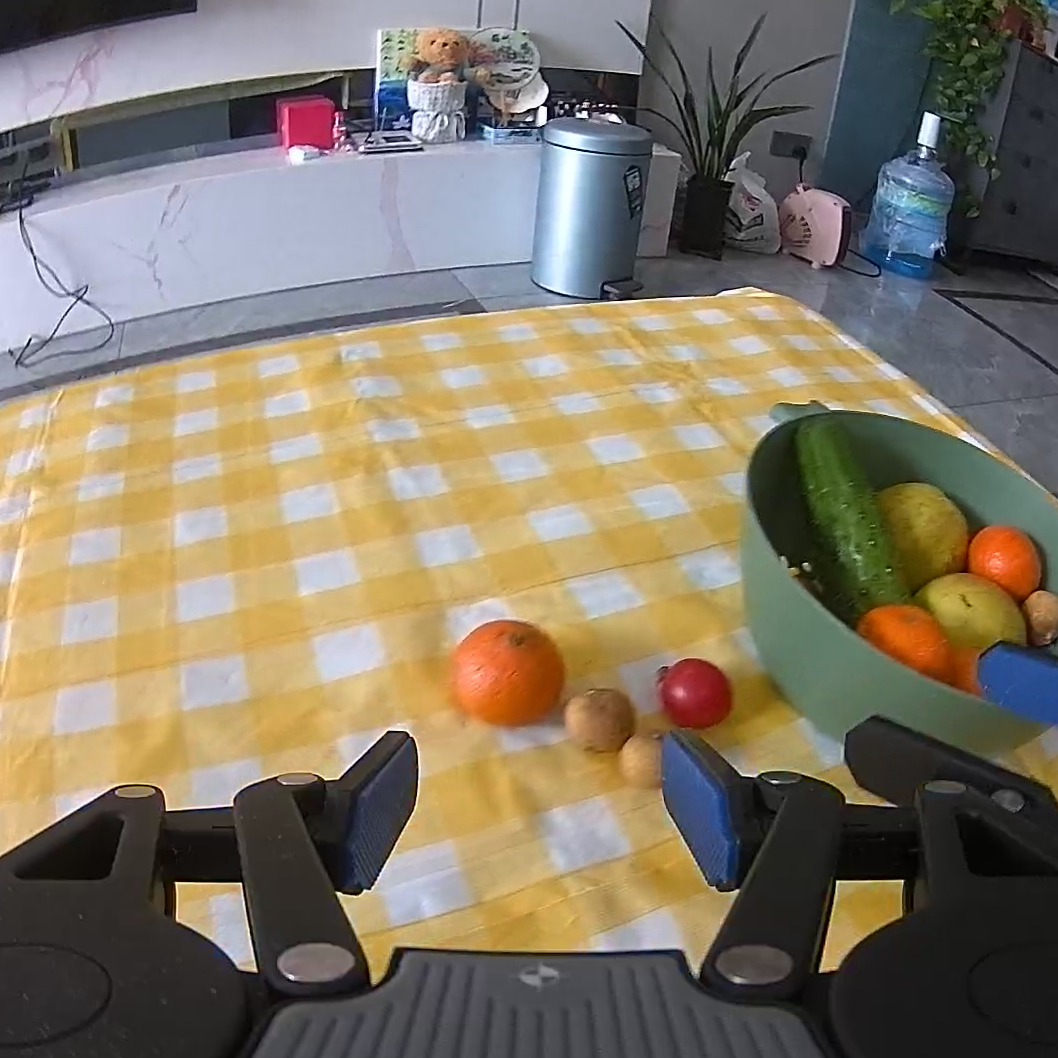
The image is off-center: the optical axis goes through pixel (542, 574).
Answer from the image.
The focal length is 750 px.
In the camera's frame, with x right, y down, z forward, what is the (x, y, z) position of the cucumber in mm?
(141, -13, 311)
